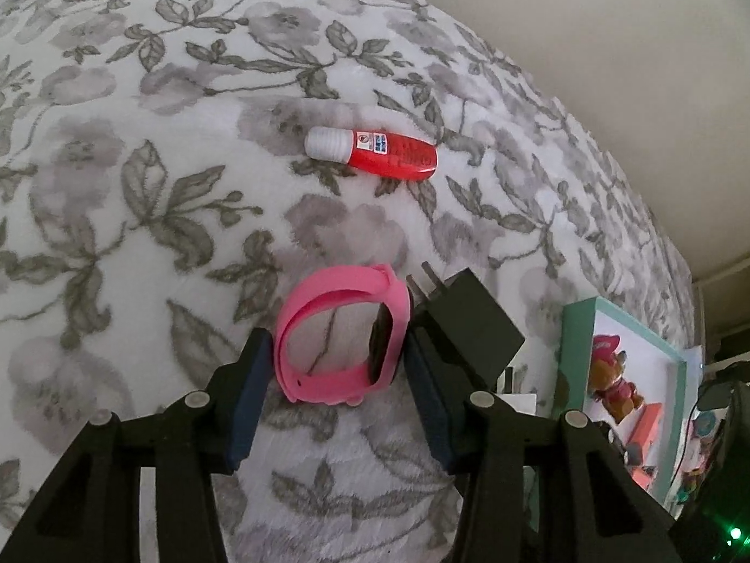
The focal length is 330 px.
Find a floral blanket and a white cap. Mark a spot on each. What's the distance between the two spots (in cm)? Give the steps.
Floral blanket: at (115, 200), depth ≈ 13.7 cm
White cap: at (323, 144), depth ≈ 16.9 cm
Offset in the image plane ≈ 10.7 cm
Depth offset = 16.9 - 13.7 = 3.2 cm
Total distance = √(offset in the image plane² + depth offset²) = √(10.7² + 3.2²) = 11.2 cm
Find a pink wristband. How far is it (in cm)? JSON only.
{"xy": [338, 286], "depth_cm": 10.8}
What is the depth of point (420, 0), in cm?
29.8
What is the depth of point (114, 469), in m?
0.050
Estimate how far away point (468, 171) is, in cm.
21.2
